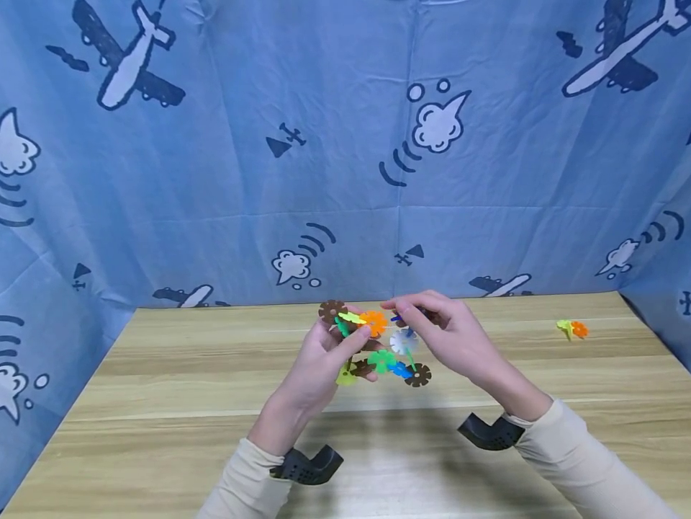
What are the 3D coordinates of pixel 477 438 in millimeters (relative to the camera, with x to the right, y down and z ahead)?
(135, 202, 345)

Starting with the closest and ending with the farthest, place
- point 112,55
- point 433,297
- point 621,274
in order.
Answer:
point 433,297
point 112,55
point 621,274

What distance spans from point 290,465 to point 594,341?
0.560 meters

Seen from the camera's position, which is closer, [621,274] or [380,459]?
[380,459]

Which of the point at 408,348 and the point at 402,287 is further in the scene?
the point at 402,287

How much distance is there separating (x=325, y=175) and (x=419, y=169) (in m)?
0.147

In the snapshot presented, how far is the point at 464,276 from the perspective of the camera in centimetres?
66.4

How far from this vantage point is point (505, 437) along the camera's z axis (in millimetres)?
337

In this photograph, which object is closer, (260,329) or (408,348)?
(408,348)

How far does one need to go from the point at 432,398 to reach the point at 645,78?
0.579 metres

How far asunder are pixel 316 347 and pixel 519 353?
0.395 meters

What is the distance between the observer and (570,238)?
23.57 inches

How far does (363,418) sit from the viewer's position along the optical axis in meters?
0.517

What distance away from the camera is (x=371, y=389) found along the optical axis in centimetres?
53.7

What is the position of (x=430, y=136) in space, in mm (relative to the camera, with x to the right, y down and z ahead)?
(125, -199, 495)

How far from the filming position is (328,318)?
0.388m

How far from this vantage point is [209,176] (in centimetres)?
54.5

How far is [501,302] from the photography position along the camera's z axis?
2.284ft

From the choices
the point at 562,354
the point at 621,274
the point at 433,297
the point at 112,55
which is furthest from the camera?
the point at 621,274

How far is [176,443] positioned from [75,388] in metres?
0.220

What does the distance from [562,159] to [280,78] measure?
430 mm

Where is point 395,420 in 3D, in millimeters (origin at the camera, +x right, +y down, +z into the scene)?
(75, 266, 512)

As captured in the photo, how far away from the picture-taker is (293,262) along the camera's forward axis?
652mm
